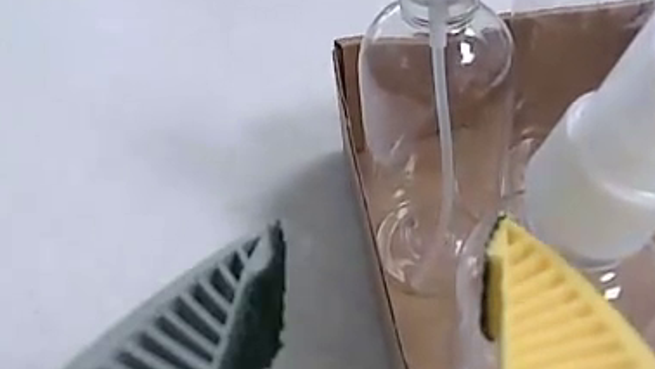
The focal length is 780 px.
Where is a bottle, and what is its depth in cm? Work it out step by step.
Position in the image: (435, 49)
Endpoints: (363, 45), (512, 45)
Apparent span = 512 - 363 = 149 px
Physical span: about 4.0 cm
Depth = focal length * physical span / apparent span = 780 * 4.0 / 149 = 20.9 cm
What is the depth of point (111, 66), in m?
0.36
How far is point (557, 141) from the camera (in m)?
0.14
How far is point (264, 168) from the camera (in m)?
0.31
